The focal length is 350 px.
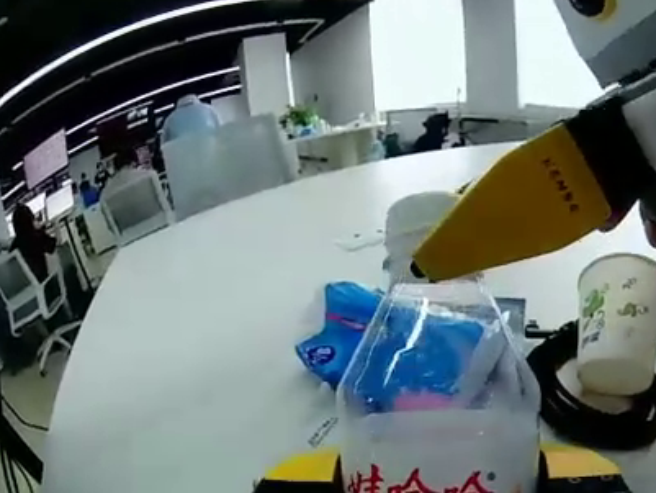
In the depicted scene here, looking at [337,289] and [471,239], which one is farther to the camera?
[337,289]

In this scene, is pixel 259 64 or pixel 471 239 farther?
pixel 259 64

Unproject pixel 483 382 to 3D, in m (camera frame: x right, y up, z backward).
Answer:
(0.035, -0.031, -0.069)

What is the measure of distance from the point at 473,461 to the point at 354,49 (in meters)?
5.315

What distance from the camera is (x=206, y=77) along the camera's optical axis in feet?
17.882

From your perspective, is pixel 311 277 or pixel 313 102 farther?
pixel 313 102

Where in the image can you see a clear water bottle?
[439, 490]

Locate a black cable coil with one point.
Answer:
[601,407]

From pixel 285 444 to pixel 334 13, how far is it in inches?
228.99

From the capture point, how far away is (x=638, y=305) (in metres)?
0.141

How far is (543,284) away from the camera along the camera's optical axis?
0.974 feet

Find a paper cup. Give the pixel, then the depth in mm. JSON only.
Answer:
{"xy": [619, 321], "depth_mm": 143}

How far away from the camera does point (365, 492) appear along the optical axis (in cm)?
6.9

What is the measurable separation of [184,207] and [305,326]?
947 millimetres

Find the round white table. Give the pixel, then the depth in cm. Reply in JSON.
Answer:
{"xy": [182, 343], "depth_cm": 34.4}

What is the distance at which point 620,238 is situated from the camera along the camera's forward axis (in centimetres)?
35.3

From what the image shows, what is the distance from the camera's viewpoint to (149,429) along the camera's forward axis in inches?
9.23

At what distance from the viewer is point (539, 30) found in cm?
206.2

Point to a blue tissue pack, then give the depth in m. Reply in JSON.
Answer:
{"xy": [339, 328], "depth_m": 0.256}

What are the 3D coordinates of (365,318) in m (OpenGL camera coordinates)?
(0.027, -0.052, -0.245)

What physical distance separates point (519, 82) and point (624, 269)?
9.630 feet

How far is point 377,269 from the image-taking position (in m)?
0.395
